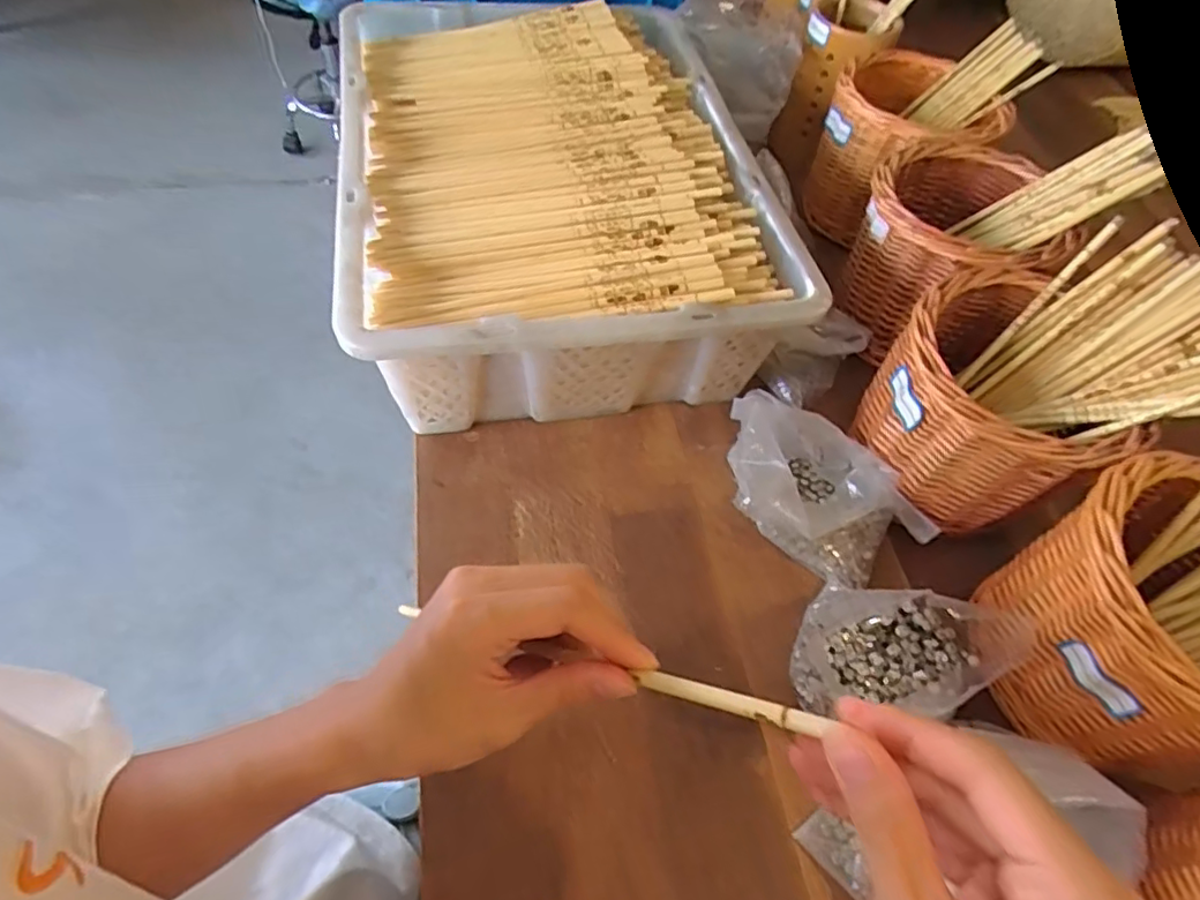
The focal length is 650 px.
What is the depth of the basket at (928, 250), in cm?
59.7
